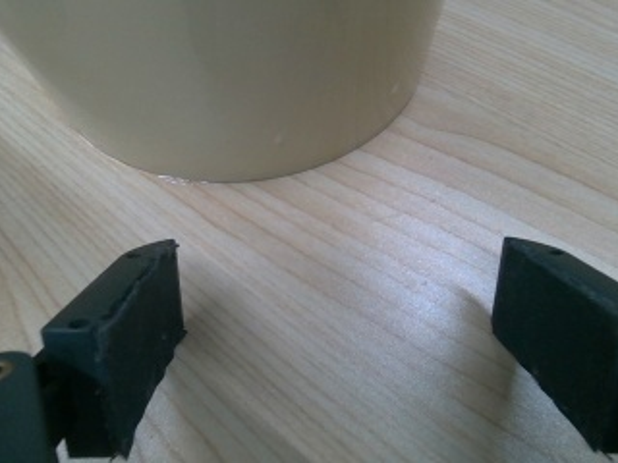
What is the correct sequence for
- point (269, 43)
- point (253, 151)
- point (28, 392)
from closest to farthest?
point (28, 392) < point (269, 43) < point (253, 151)

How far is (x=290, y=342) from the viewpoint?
0.100 meters

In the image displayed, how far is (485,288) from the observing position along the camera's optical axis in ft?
0.351

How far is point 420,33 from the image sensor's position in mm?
111

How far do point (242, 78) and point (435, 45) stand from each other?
0.093m

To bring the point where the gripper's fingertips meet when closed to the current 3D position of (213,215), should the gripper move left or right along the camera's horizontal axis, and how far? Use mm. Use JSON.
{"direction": "left", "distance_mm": 33}

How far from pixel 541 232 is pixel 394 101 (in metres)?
0.055

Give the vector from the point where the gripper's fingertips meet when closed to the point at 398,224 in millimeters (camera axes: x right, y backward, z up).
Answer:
(18, -3, 8)

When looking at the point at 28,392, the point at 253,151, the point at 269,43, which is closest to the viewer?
the point at 28,392

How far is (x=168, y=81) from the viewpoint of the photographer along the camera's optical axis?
9.0 cm

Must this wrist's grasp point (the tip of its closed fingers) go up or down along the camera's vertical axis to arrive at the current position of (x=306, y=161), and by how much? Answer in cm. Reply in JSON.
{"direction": "up", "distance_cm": 2.7}

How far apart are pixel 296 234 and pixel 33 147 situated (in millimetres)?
88

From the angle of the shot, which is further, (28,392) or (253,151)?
(253,151)

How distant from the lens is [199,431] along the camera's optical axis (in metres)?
0.090

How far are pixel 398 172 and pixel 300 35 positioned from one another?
0.053 meters

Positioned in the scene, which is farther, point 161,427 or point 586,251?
point 586,251

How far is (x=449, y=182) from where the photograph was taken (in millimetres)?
123

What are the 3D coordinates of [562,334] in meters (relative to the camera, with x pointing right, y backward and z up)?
(0.042, -0.069, -0.017)

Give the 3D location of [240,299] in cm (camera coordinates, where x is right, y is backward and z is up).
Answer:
(-1.7, -10.5, -1.7)

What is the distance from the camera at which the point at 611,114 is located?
13.7 cm

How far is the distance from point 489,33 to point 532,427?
0.440 feet

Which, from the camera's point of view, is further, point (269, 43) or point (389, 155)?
point (389, 155)

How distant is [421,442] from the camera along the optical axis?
3.52 inches

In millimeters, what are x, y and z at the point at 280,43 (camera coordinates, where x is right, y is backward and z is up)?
(-6, -85, 38)

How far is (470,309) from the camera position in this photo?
0.104 metres

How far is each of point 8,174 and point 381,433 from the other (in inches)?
4.95

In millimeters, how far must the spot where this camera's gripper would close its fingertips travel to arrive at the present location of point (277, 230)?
17
